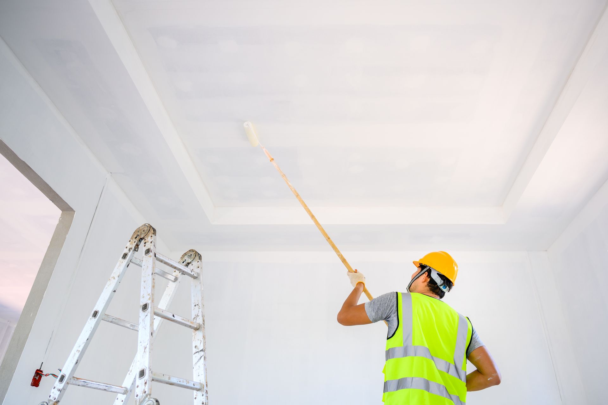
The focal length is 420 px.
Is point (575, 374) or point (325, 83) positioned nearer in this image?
point (325, 83)

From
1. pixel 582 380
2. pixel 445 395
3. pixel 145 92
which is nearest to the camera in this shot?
pixel 445 395

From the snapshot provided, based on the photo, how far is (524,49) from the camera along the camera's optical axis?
2779mm

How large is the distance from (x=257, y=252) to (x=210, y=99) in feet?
6.70

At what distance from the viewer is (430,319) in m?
1.79

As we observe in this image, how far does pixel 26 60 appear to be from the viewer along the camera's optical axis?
2.69 m

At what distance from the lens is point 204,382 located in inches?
73.5

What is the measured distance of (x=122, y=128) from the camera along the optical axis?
317 cm

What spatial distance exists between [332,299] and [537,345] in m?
1.99

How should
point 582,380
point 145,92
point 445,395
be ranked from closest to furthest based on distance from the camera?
1. point 445,395
2. point 145,92
3. point 582,380

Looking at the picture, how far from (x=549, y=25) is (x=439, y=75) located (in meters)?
0.71

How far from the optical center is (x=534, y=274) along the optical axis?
4.27 metres

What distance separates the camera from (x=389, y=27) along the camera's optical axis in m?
2.69

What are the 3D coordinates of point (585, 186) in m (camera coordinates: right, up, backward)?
(2.36, 0.13, -3.50)

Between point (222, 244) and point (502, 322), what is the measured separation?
118 inches

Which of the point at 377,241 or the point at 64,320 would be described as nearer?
the point at 64,320

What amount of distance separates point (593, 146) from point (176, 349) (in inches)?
163

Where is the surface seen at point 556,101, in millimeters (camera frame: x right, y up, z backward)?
(1861, 749, -3080)

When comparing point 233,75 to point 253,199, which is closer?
point 233,75

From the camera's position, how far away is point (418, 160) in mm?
3674

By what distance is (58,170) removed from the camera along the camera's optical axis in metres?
3.04

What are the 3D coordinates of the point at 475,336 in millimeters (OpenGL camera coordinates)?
(817, -639, -1987)

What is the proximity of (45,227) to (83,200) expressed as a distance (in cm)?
176
